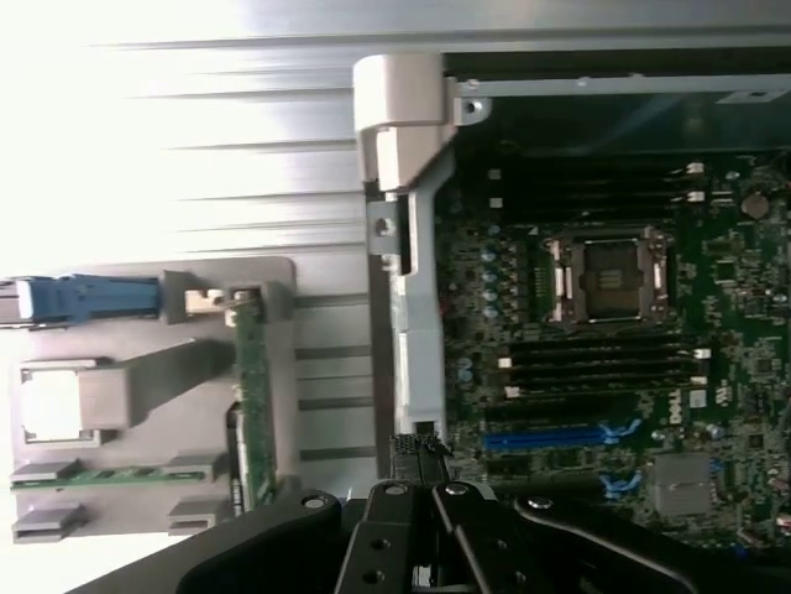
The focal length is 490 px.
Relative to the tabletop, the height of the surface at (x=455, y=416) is 0.018 m.
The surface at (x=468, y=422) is 0.017 m above the tabletop.
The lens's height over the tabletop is 0.377 m.
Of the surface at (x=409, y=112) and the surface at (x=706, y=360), the surface at (x=706, y=360) is lower.
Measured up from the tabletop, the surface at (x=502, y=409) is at 0.018 m.
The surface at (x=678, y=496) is 0.019 m above the tabletop.
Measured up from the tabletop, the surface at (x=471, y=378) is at 0.018 m.
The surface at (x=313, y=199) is 0.000 m above the tabletop.
